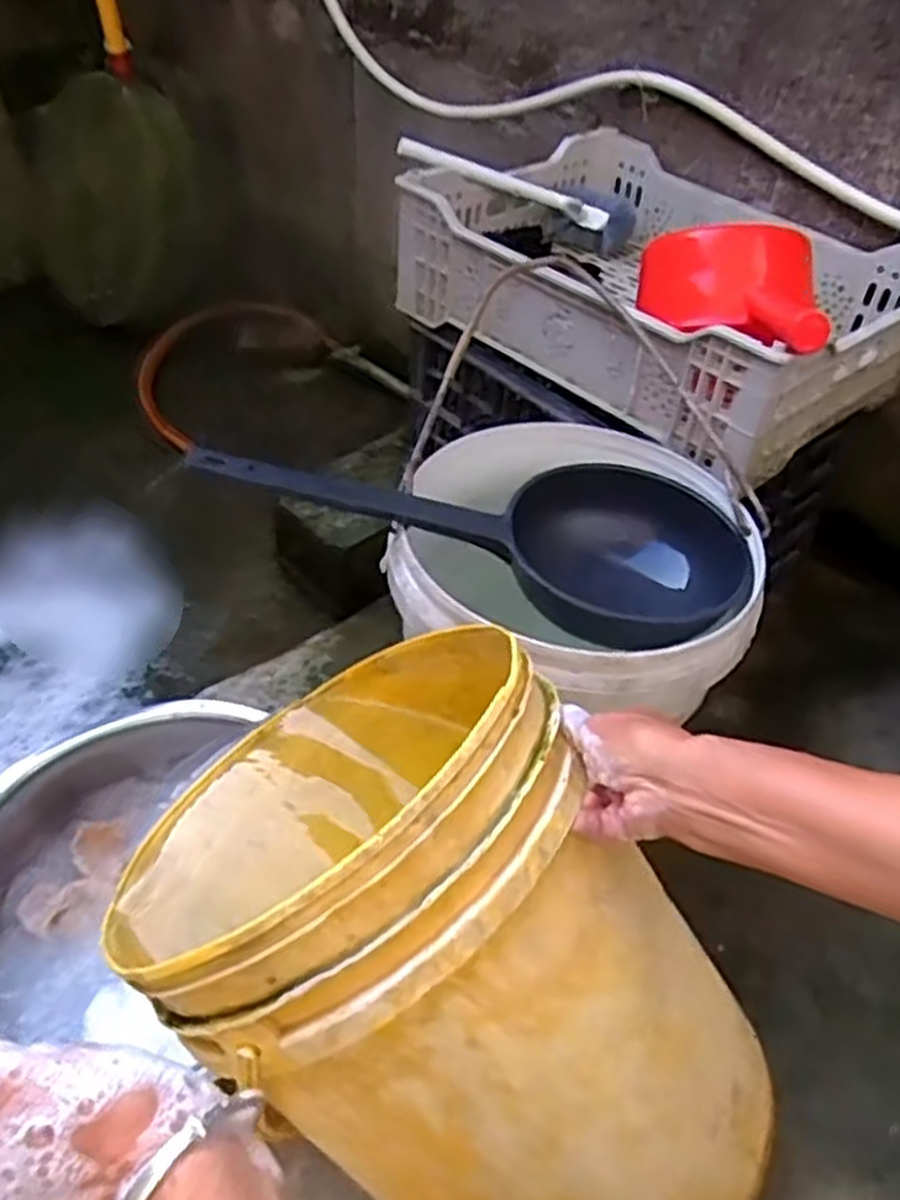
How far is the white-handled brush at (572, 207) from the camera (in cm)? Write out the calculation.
Opposite edges: (397, 154), (635, 224)
Actual size across the view ≈ 32.3 cm
Size in pixels = sqrt((635 - 397)^2 + (224 - 154)^2) = 248 px
Focal length ≈ 880 px
Distance = focal length * actual size / size in pixels = 880 * 32.3 / 248 = 114.6 cm
